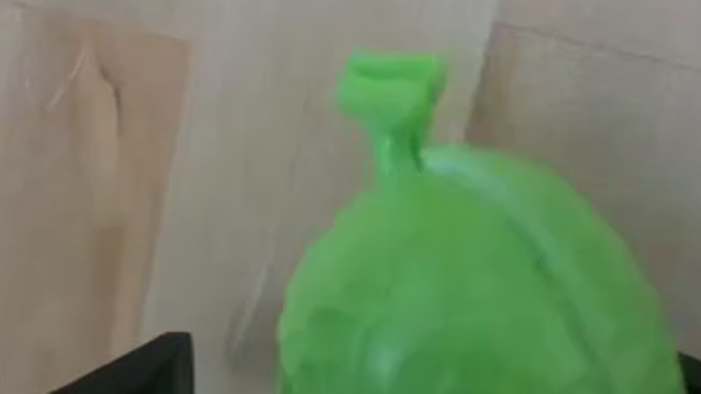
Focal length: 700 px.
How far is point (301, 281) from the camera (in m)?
0.079
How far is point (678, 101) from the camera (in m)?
0.097
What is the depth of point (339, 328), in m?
0.072
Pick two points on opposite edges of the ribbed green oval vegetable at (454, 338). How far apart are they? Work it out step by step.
Physical size ≈ 4.2 cm
Opposite edges: (279, 338), (669, 338)
Size in the image = 669 − 279 = 390 px
